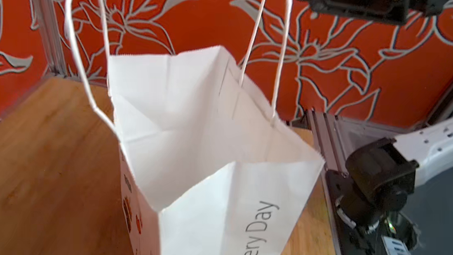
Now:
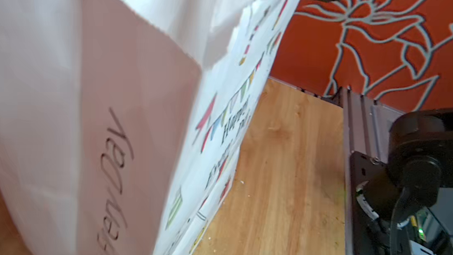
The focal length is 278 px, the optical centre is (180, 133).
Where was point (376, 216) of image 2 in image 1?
[354, 224]
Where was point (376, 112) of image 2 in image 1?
[339, 127]
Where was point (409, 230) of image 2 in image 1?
[381, 228]
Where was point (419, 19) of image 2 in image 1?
[355, 50]
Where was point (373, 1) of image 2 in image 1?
[317, 43]
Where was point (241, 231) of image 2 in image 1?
out of view
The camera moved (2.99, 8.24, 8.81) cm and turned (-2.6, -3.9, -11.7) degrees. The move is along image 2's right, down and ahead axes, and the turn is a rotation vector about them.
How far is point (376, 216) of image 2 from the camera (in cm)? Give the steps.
In image 1: (354, 224)
Lens distortion: small, but non-square pixels can throw off triangulation
Depth by eye ≈ 38.8 cm
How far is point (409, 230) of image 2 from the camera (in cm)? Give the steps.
In image 1: (381, 228)
Lens distortion: small, but non-square pixels can throw off triangulation
Depth by eye ≈ 39.5 cm
